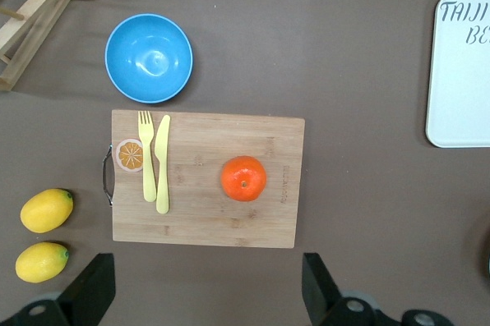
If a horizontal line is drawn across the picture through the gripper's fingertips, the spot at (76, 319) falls below it.
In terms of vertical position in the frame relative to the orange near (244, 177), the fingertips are further down.
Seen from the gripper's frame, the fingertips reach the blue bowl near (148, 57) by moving 4.9 inches to the left, 6.5 inches up and 14.8 inches forward.
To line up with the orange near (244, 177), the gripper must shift right.
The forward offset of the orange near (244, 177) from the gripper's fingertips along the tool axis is 13.0 inches.
